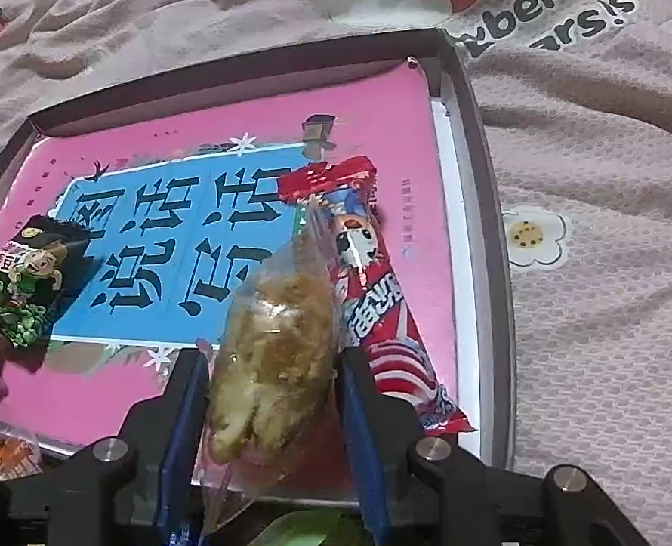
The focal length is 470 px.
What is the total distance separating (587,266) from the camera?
0.157 metres

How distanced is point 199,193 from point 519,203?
15.2 cm

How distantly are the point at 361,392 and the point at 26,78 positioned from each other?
1.542ft

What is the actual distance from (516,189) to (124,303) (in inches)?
7.06

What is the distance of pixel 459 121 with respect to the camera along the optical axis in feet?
0.659

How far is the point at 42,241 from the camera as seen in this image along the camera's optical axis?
0.193m

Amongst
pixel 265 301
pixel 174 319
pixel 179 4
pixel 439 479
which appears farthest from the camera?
pixel 179 4

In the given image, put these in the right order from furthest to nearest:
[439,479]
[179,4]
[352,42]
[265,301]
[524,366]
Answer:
[179,4] > [352,42] > [524,366] > [265,301] > [439,479]

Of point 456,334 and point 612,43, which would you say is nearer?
point 456,334

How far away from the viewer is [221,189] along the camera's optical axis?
222 mm

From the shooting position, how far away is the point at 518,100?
0.214 m

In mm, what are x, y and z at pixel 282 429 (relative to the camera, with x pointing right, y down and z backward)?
(-11, 33, -94)

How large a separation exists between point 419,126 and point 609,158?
93mm

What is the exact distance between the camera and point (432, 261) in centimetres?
17.3

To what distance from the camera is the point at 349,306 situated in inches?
5.46

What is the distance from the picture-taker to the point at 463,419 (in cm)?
12.5

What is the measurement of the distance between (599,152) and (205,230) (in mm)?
185

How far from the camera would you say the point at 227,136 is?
24.8 cm

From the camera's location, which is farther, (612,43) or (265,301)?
(612,43)

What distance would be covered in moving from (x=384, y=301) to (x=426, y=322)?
0.029 metres

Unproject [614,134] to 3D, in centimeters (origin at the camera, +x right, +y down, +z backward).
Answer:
(13.2, -6.1, -18.1)

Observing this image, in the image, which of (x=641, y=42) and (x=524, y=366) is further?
(x=641, y=42)

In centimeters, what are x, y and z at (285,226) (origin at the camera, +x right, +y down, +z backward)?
(-2.2, -2.0, -20.0)
